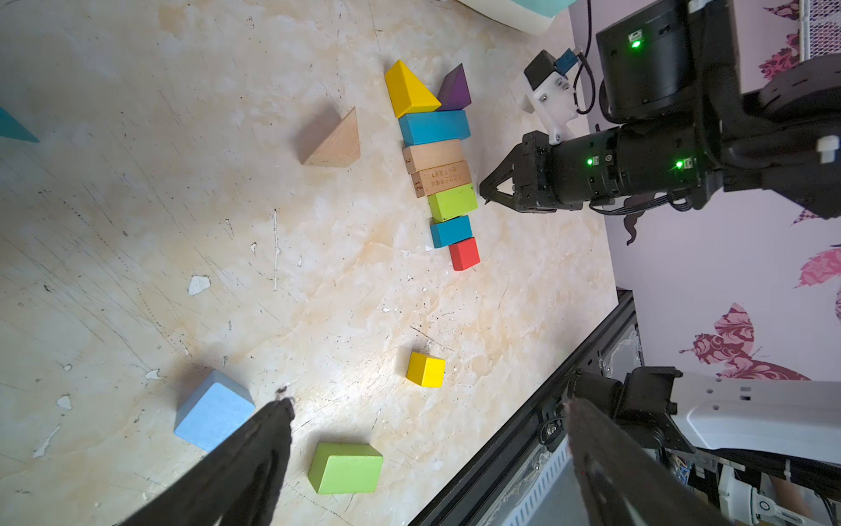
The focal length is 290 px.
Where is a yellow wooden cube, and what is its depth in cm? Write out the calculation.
Pixel: (425, 373)
Edge pixels: (408, 367), (443, 374)
Apparent size = √((443 - 408)² + (374 - 367)²) = 36 px
Physical size ≈ 3.4 cm
Distance = focal length · physical size / apparent size = 290 · 3.4 / 36 = 27.4 cm
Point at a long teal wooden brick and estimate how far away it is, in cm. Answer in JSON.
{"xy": [433, 126], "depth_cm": 31.3}
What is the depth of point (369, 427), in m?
0.265
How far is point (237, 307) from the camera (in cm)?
20.9
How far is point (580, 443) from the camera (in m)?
0.087
